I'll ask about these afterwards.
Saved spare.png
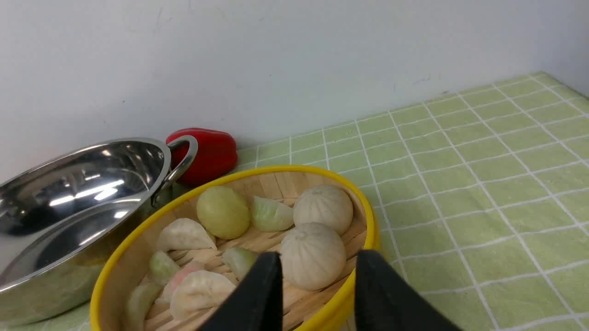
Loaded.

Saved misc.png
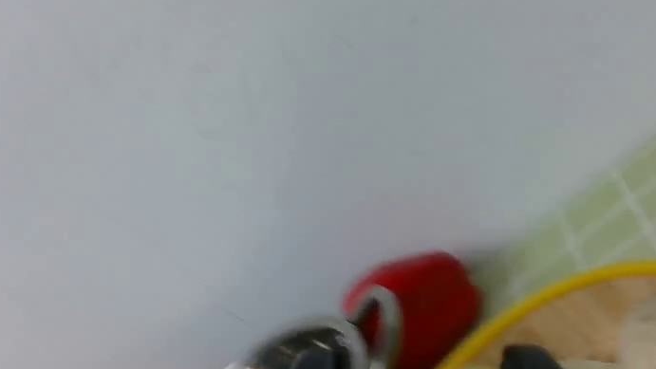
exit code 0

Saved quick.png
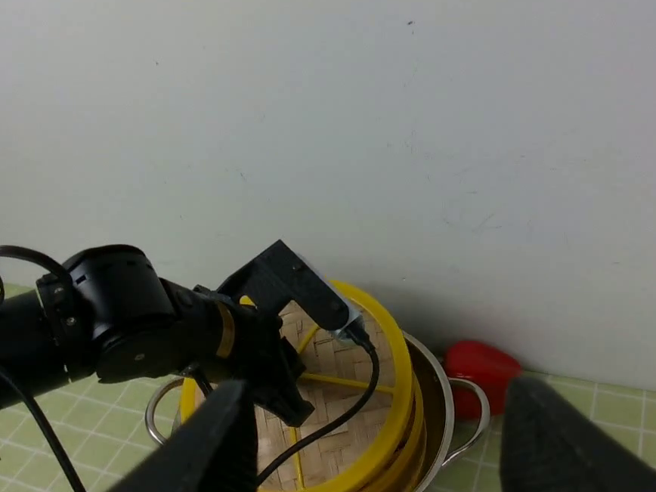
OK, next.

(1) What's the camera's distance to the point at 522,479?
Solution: 4.1 in, roughly.
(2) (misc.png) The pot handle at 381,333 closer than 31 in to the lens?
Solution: Yep
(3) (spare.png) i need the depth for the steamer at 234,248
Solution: About 14.7 in from the camera.
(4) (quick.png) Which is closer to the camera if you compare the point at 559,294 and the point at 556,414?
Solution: The point at 556,414 is the nearer one.
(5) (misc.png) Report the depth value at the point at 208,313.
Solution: Looks like 26.1 in.
